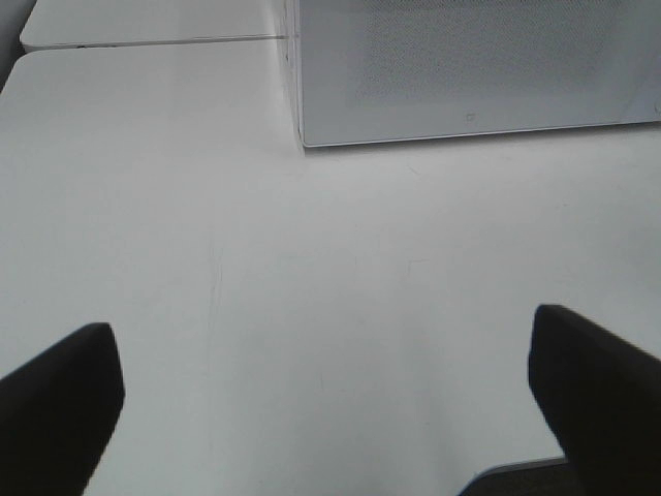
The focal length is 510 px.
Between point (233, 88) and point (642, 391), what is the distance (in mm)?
612

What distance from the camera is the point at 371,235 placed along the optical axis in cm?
47.5

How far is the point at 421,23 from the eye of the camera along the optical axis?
1.474ft

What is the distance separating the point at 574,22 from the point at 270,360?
40.0 cm

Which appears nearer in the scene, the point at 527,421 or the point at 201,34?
the point at 527,421

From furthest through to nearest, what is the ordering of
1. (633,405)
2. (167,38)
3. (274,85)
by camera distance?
(167,38) > (274,85) > (633,405)

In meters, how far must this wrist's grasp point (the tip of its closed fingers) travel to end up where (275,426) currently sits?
0.263

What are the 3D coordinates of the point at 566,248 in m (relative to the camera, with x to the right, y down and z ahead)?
(0.214, 0.021, 0.463)

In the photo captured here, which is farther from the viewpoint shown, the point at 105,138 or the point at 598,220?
the point at 105,138

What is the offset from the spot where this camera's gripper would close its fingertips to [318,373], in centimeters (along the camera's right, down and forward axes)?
(-0.7, 8.0, 26.3)

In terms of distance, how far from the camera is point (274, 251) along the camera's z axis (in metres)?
0.463

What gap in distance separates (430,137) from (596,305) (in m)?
0.229

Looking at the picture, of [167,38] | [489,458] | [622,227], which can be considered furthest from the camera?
[167,38]

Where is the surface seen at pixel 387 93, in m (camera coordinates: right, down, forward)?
(0.058, -0.129, 0.498)

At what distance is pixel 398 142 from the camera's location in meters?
0.566

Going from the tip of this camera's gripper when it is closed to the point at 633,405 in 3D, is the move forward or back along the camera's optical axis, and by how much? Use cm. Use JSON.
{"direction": "back", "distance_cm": 3.5}

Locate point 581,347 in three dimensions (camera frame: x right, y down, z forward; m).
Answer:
(0.049, 0.024, 0.100)

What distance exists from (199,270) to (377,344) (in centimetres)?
16.8

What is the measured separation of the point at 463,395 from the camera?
373 mm

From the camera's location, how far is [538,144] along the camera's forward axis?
1.835 ft

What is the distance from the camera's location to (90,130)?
0.583m

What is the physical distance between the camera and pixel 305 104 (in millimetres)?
499

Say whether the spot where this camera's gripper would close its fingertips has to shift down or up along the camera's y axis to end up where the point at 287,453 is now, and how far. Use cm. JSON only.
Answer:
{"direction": "down", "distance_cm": 12.2}

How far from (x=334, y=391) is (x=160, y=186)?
0.279m

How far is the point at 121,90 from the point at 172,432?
1.457 ft

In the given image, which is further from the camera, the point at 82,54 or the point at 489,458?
the point at 82,54

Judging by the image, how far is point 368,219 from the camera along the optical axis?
0.489 m
